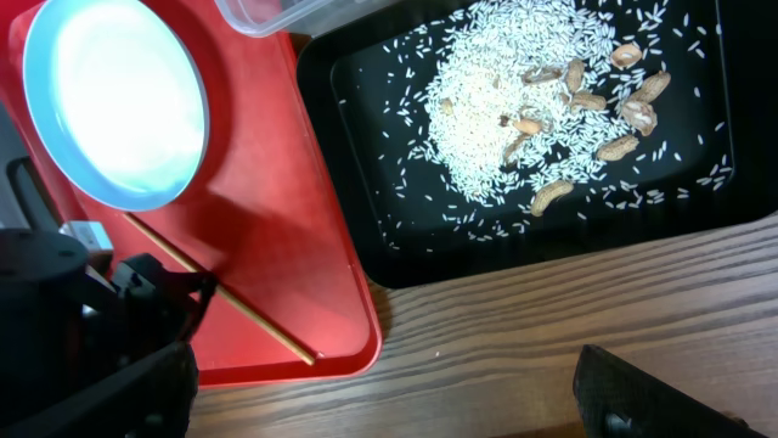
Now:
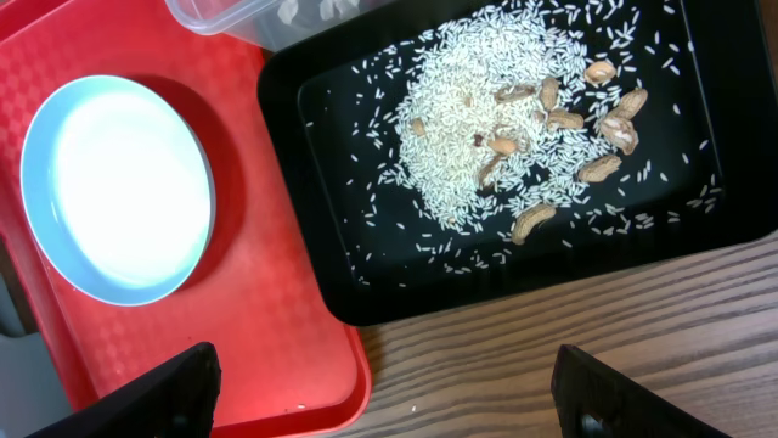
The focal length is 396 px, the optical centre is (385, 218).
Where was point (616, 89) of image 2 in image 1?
[641, 72]
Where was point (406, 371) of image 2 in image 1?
[431, 323]
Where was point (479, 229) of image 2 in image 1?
[501, 201]
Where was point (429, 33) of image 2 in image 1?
[460, 13]
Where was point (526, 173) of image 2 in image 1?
[548, 151]
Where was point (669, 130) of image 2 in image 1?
[687, 113]
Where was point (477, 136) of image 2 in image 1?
[503, 117]
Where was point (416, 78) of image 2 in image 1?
[446, 58]
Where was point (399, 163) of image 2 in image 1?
[428, 140]
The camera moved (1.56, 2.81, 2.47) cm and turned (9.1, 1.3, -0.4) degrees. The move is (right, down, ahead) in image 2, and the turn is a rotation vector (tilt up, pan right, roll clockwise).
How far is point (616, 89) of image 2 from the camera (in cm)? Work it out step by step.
Same point in image 1: (641, 72)
Lens distortion: small
Corrected for the turn = (641, 72) rotated by (-9.1, -1.3, 0.4) degrees = (619, 143)
Shift in y = 143 - 89 = 54 px
Pixels from centre = 143 - 218 = -75 px
Depth = (focal length × move down - pixels from centre × move ahead) / shift = (396 × 2.81 - (-75) × 2.47) / 54 = (1112.76 - (-185.25)) / 54 = 1298.01 / 54 = 24.0 cm
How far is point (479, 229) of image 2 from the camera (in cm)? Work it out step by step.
Same point in image 1: (501, 201)
Lens distortion: small
Corrected for the turn = (501, 201) rotated by (-9.1, -1.3, 0.4) degrees = (492, 265)
Shift in y = 265 - 229 = 36 px
Pixels from centre = 265 - 218 = 47 px
Depth = (focal length × move down - pixels from centre × move ahead) / shift = (396 × 2.81 - 47 × 2.47) / 36 = (1112.76 - 116.09) / 36 = 996.67 / 36 = 27.7 cm
